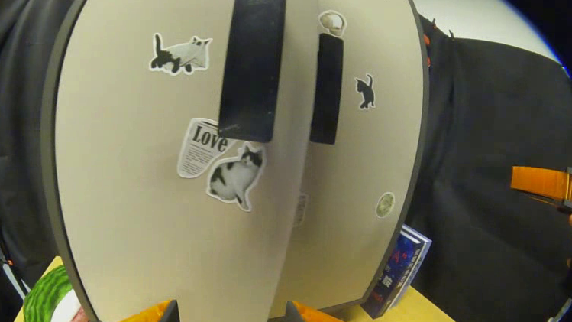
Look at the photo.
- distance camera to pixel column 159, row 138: 6.0 inches.
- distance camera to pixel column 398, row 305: 18.8 inches.
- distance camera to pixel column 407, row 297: 20.2 inches.
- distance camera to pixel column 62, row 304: 7.8 inches.
